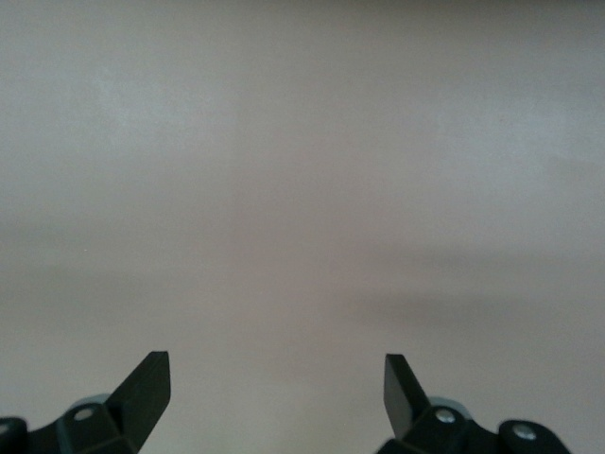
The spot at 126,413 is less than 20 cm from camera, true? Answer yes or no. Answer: Yes.
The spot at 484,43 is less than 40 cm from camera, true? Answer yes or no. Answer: No.
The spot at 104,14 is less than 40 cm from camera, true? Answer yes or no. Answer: No.
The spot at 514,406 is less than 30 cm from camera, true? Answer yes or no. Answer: No.
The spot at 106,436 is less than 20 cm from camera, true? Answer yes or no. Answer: Yes.
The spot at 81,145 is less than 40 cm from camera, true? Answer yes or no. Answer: No.
